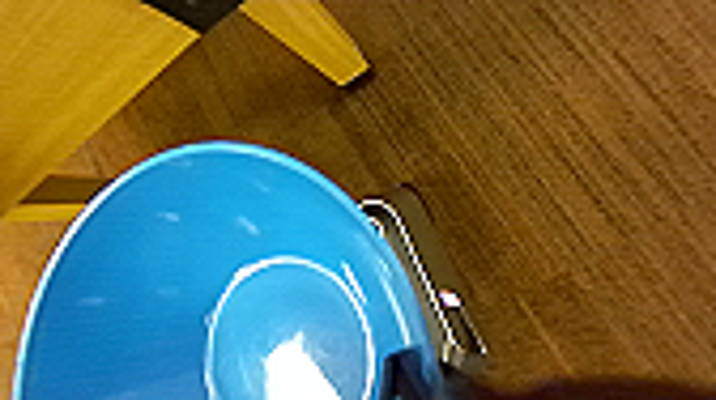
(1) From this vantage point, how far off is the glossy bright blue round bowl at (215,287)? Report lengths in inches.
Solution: Approximately 8.4 inches.
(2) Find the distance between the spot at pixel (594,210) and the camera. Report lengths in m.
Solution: About 0.762 metres from the camera.
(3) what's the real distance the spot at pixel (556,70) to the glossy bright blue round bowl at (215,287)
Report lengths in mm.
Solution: Roughly 806 millimetres.
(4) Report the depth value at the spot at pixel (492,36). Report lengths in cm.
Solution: That's 81.8 centimetres.
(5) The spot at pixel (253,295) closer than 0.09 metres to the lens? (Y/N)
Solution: N.
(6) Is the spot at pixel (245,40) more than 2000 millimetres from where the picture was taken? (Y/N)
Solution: N.
